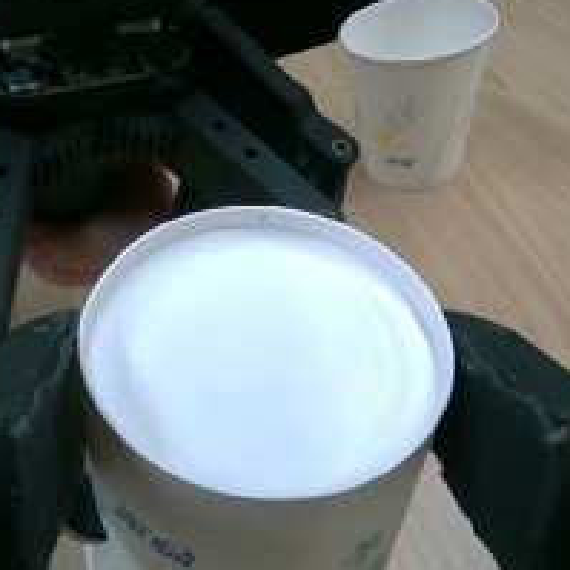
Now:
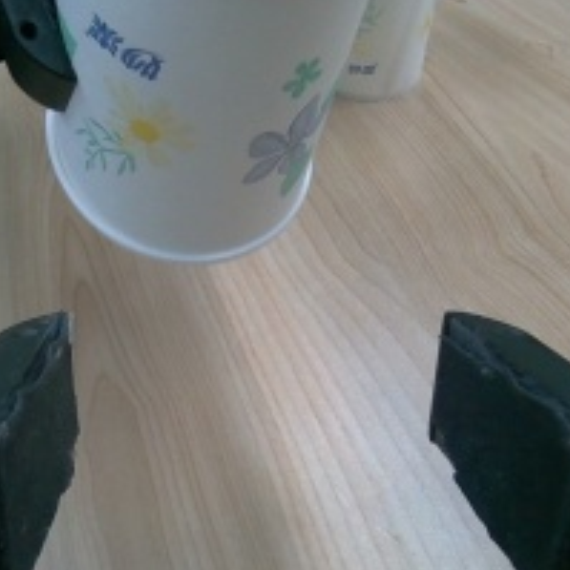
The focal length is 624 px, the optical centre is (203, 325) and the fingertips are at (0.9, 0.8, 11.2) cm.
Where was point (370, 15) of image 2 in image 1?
[409, 113]
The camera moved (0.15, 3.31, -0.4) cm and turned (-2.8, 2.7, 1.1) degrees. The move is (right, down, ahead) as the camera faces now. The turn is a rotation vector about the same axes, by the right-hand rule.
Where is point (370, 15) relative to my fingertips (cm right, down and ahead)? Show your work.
Same point in image 1: (409, 113)
Lens distortion: small
Corrected for the turn = (409, 113) rotated by (2.8, -2.7, -1.1) degrees = (376, 78)
Parallax in y = 78 - 15 = 63 px
Pixels from centre = 78 - 325 = -247 px
Depth = (focal length · move down - pixels from centre · move ahead) / parallax = (624 · 3.31 - (-247) · (-0.4)) / 63 = (2065.44 - 98.8) / 63 = 1966.64 / 63 = 31.2 cm
Right of the camera ≈ 8.5 cm
Down from the camera ≈ -15.6 cm
From the fingertips = (right, down, depth) - fingertips = (8.5, -15.6, 31.2) - (0.9, 0.8, 11.2) = (7.6, -16.4, 20.0) cm
Between the fingers? no
